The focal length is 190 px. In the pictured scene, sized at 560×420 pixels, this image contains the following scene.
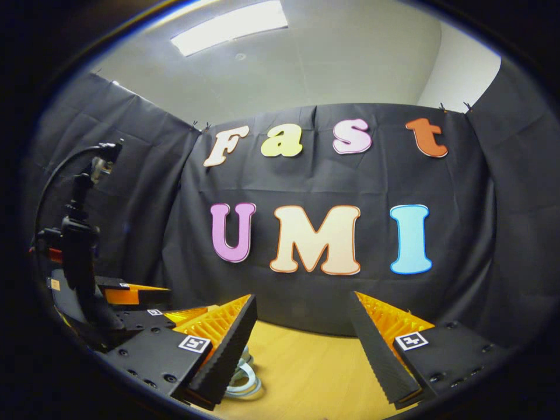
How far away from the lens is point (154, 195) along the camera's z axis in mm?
958

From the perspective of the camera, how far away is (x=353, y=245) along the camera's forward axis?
2.177ft

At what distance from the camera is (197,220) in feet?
3.227

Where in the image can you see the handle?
[241,371]

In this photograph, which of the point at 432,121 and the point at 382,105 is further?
the point at 382,105

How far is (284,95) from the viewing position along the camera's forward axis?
215.8 cm

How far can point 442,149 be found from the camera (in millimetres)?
602

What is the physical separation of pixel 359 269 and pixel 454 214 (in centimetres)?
49.3

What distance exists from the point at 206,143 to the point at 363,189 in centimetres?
113.1

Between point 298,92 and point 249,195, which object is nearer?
point 249,195

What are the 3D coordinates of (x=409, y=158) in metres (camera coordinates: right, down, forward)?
(0.582, -0.274, 0.677)

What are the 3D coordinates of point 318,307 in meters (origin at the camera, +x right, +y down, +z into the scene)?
(0.145, 0.446, 0.653)

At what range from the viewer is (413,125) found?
0.702m

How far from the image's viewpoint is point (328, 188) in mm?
789

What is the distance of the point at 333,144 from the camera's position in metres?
0.862

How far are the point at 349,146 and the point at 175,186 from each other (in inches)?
42.65

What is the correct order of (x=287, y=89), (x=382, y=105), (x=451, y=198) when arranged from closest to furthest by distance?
(x=451, y=198), (x=382, y=105), (x=287, y=89)

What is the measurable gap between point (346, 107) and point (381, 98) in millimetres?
1634
